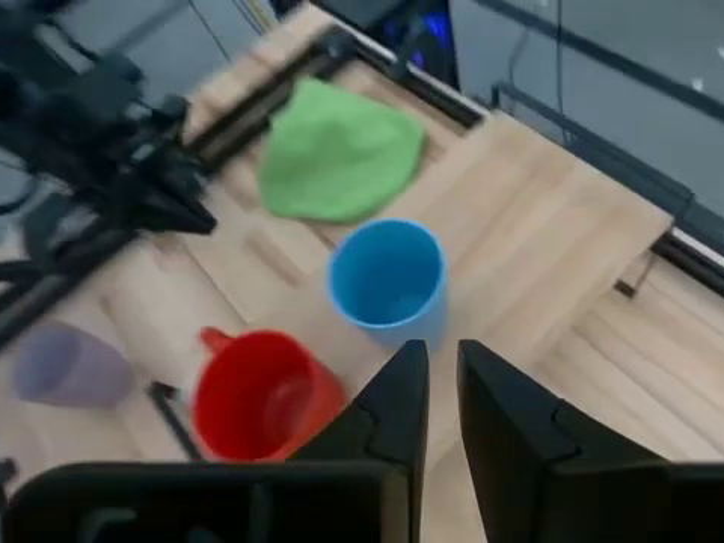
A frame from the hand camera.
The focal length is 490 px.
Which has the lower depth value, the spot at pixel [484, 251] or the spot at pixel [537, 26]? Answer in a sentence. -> Comparing the spot at pixel [484, 251] and the spot at pixel [537, 26], the smaller distance from the camera belongs to the spot at pixel [484, 251].
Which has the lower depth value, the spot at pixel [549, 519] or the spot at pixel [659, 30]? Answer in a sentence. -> Comparing the spot at pixel [549, 519] and the spot at pixel [659, 30], the smaller distance from the camera belongs to the spot at pixel [549, 519].
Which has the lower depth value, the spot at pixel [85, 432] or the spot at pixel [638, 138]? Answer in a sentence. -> Comparing the spot at pixel [85, 432] and the spot at pixel [638, 138], the smaller distance from the camera belongs to the spot at pixel [85, 432].
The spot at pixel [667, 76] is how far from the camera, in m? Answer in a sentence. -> From the lens, the spot at pixel [667, 76] is about 1.64 metres away.
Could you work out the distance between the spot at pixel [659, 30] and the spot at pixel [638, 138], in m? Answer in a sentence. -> The 3D distance between the spot at pixel [659, 30] and the spot at pixel [638, 138] comes to 0.52 metres.
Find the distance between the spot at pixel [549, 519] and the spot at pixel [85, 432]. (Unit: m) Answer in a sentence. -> A string stretched from the spot at pixel [549, 519] to the spot at pixel [85, 432] would measure 0.68 metres.
